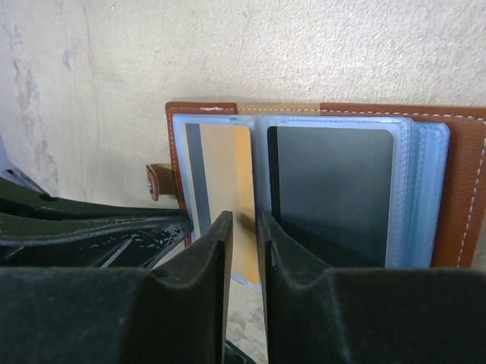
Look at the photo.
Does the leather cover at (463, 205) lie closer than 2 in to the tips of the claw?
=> no
